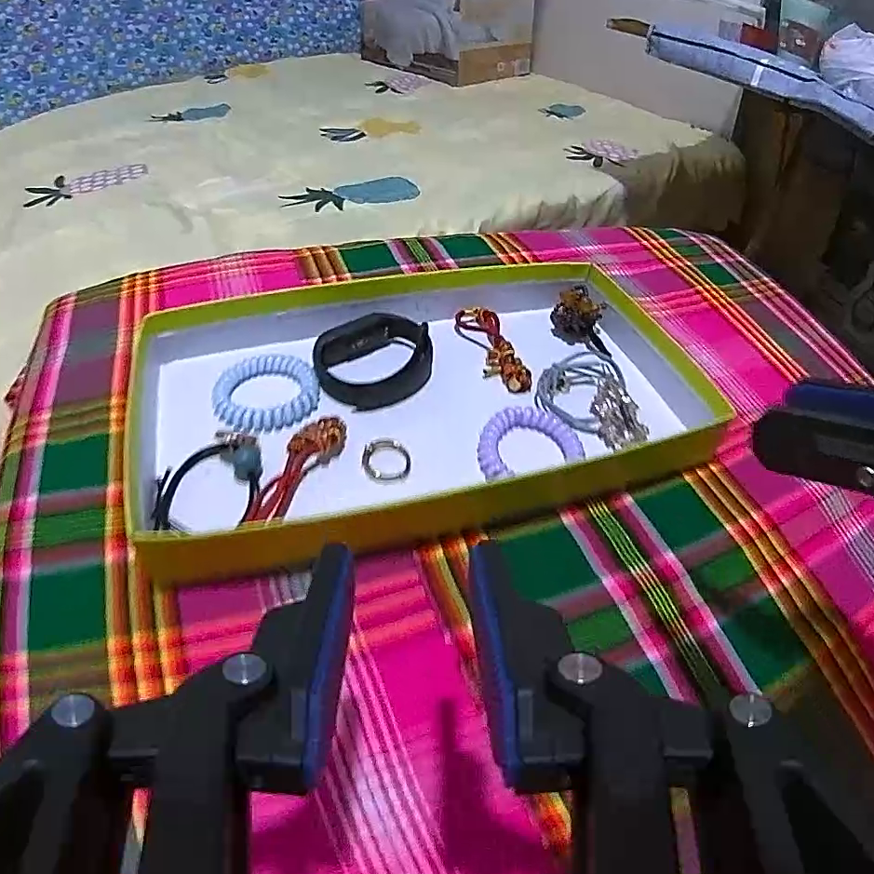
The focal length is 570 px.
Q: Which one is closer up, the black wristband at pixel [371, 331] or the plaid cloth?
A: the plaid cloth
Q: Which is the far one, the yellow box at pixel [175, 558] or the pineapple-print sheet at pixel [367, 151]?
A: the pineapple-print sheet
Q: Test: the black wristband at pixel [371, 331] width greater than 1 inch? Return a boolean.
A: true
